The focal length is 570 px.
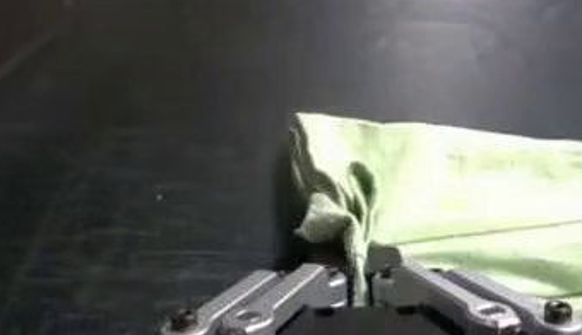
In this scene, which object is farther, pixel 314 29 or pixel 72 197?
pixel 314 29

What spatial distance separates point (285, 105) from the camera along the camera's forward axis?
342mm

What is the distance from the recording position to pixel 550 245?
0.808ft

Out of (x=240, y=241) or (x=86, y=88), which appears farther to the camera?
(x=86, y=88)

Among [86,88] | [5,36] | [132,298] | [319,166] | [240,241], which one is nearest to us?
[132,298]

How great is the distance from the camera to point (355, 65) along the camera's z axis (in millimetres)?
390

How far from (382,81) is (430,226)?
0.471 feet

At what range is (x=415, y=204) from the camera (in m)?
0.266

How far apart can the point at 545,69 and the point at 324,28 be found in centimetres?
17.2

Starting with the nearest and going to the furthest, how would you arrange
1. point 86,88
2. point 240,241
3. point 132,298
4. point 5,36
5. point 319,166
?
point 132,298 < point 240,241 < point 319,166 < point 86,88 < point 5,36

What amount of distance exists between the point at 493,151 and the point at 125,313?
0.189 metres

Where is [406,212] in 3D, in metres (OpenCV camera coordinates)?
(0.054, 0.021, 0.262)

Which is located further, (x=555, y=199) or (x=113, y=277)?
(x=555, y=199)

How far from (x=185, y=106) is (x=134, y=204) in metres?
0.094

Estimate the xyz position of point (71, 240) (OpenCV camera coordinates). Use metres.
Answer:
(-0.090, 0.029, 0.241)

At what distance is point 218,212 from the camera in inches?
10.11

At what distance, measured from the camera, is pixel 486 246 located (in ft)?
0.817

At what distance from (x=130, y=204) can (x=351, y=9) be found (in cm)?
30.2

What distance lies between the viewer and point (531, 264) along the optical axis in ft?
0.797

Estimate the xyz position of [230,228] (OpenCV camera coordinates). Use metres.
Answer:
(-0.026, 0.026, 0.248)

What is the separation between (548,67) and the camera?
1.308ft

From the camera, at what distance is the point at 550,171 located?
278mm

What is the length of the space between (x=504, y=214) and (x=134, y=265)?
0.167m
